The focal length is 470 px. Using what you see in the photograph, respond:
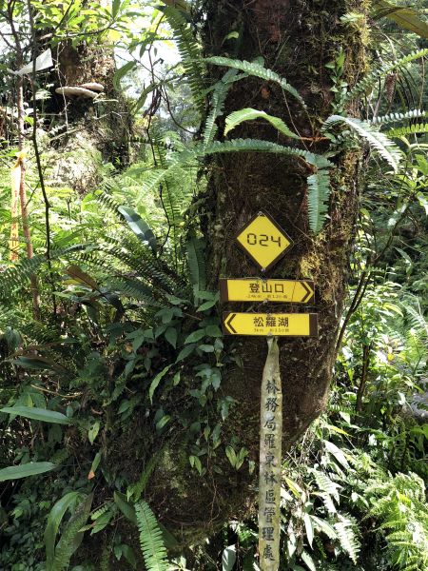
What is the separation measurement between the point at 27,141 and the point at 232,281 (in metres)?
3.34

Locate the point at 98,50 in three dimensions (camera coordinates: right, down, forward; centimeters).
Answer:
(-162, -328, 651)

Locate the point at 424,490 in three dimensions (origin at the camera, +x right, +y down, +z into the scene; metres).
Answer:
(1.26, 1.22, 2.78)

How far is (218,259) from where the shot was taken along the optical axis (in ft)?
6.88

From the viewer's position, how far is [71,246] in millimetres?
2492

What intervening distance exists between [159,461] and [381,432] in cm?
158

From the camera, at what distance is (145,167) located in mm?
2131

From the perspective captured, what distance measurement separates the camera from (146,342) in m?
2.22

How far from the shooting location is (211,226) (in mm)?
2145

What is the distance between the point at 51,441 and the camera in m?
2.42

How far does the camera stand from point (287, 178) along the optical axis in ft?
6.23

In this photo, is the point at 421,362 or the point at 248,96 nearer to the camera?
the point at 248,96

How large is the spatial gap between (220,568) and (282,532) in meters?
0.37

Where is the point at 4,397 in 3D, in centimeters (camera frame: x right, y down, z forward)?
(-117, 62, 260)

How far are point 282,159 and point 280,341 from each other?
29.7 inches

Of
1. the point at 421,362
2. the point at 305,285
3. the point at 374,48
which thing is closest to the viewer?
the point at 305,285

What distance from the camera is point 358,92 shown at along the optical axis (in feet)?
6.20

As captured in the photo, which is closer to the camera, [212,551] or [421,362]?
[212,551]

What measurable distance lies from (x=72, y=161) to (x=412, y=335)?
4.55 metres

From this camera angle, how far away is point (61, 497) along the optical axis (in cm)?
227

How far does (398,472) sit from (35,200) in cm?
311

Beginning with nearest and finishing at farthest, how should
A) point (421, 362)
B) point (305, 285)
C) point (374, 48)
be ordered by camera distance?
point (305, 285), point (374, 48), point (421, 362)

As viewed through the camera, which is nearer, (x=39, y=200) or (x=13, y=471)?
(x=13, y=471)
